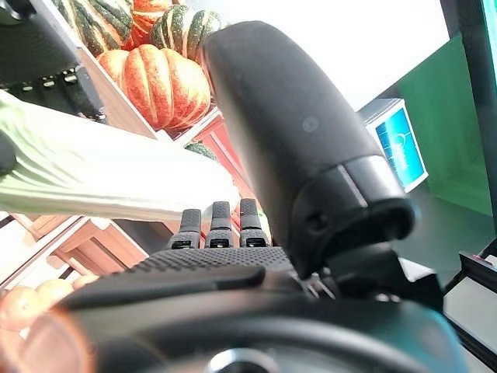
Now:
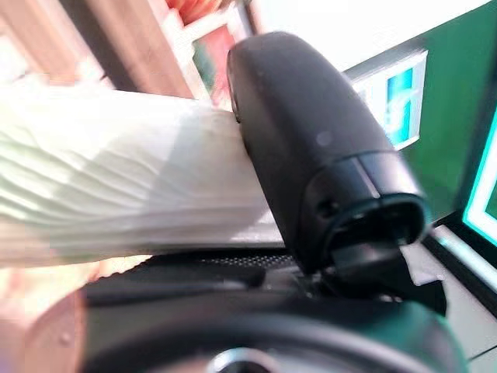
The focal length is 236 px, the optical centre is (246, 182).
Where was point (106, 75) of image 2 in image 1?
hidden
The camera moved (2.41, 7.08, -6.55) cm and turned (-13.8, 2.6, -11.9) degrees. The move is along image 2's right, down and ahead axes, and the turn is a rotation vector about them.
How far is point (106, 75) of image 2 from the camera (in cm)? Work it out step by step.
Same point in image 1: hidden, so can't triangulate
Estimated depth ≈ 38.6 cm
